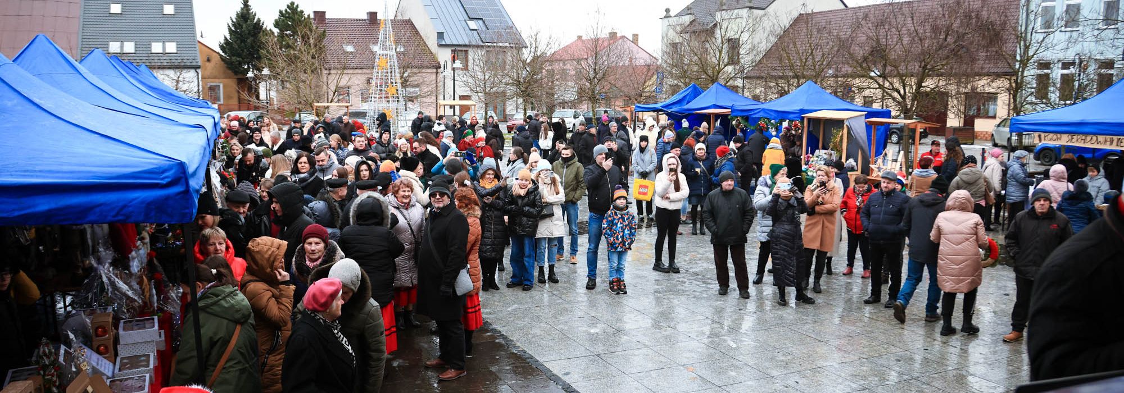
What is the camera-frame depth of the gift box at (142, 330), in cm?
502.7
